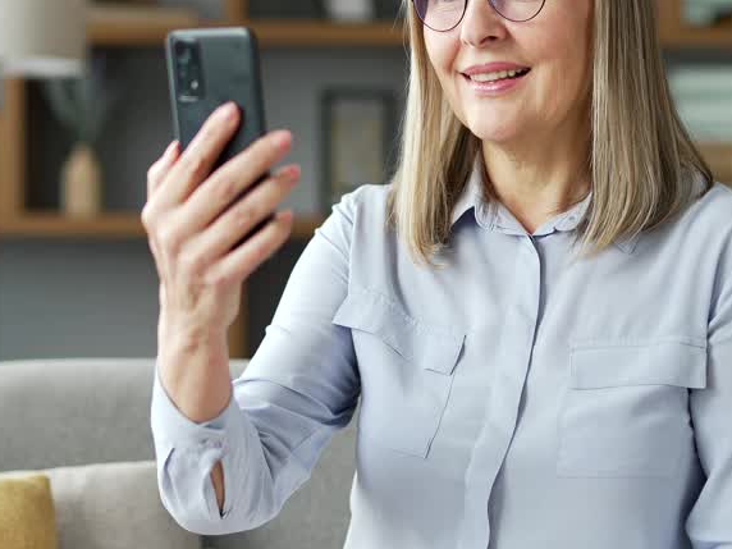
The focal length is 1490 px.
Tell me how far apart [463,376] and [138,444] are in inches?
26.7

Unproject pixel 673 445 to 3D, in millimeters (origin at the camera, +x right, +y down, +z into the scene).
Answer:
(276, 154, 1331)

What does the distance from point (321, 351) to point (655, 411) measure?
326 millimetres

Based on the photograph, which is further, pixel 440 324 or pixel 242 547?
pixel 242 547

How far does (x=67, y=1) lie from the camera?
3026mm

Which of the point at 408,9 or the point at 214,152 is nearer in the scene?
the point at 214,152

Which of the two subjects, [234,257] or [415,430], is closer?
[234,257]

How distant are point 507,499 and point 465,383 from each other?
4.5 inches

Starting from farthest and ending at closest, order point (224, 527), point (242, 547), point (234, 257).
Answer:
point (242, 547), point (224, 527), point (234, 257)

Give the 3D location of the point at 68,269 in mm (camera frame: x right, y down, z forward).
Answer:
(-760, -14, 3850)

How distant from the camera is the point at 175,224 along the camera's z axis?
109 cm

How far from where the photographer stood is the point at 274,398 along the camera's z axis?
1406mm

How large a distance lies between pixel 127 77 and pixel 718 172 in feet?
4.94

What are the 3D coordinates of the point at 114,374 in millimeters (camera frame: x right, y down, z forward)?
(-328, 130, 1968)

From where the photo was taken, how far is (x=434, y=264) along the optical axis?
4.75ft

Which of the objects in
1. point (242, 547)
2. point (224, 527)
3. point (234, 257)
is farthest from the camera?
point (242, 547)

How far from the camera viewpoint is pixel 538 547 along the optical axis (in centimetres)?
134

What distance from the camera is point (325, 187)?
3.76m

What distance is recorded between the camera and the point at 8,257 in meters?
3.84

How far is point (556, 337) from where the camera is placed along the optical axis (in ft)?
4.55

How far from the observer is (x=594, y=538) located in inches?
52.1

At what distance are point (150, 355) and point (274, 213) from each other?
9.10 ft

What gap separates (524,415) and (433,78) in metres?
0.34
